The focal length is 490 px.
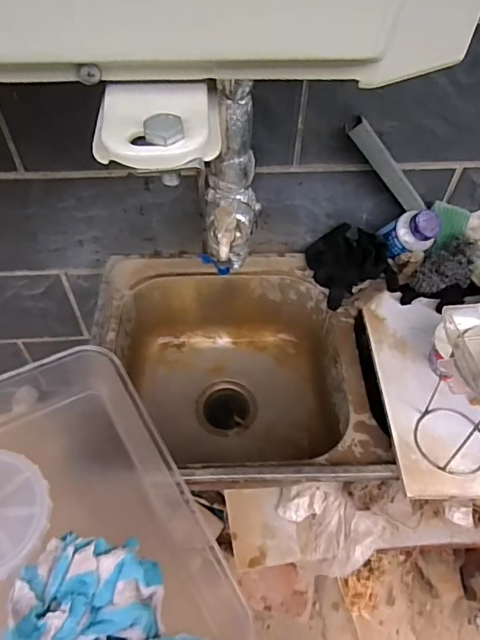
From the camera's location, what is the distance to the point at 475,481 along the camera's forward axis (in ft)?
1.952

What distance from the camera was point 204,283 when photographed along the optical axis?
88.4 centimetres

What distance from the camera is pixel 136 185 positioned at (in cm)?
73.6

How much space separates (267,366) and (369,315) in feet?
0.779

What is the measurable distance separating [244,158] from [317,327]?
0.315m

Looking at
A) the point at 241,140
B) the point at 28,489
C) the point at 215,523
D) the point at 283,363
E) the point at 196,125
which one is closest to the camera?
the point at 196,125

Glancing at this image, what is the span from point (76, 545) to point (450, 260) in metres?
0.597

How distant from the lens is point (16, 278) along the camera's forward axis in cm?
85.5

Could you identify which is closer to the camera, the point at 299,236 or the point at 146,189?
the point at 146,189

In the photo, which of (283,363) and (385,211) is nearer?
(385,211)

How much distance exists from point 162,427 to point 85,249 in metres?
0.331

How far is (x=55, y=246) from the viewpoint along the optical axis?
31.54 inches

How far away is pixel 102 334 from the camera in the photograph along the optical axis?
746 mm

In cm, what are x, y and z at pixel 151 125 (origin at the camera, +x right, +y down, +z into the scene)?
(-3.9, -8.6, 21.6)

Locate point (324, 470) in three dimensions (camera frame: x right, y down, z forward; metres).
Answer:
(0.106, 0.189, 0.617)

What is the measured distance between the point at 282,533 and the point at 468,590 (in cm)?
49.5

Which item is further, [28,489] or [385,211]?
[385,211]

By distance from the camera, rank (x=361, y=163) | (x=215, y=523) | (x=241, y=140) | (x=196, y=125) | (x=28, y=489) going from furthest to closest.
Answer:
(x=215, y=523), (x=361, y=163), (x=241, y=140), (x=28, y=489), (x=196, y=125)

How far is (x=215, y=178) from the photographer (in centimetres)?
70.3

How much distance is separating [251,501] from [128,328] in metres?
0.421

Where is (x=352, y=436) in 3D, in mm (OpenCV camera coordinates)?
(153, 159, 667)

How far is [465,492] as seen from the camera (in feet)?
1.921

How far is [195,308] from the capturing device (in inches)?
35.66
